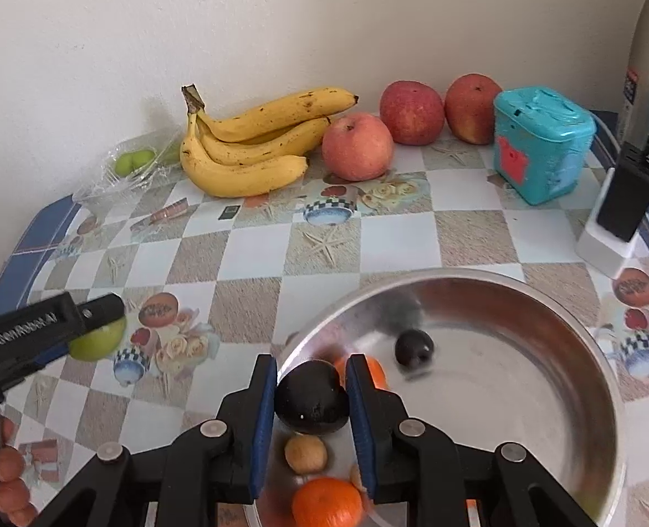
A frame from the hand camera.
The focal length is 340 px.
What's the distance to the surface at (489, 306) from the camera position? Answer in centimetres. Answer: Approx. 21.3 centimeters
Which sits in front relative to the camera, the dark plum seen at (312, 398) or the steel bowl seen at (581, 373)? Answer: The dark plum
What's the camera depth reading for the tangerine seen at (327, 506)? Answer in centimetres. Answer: Approx. 15.1 centimeters
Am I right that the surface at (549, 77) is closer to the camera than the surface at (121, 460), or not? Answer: No
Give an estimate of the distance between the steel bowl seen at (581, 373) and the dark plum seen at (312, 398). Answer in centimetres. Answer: Approx. 18.0 centimeters
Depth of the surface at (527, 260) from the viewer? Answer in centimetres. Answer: Approx. 24.4 centimeters
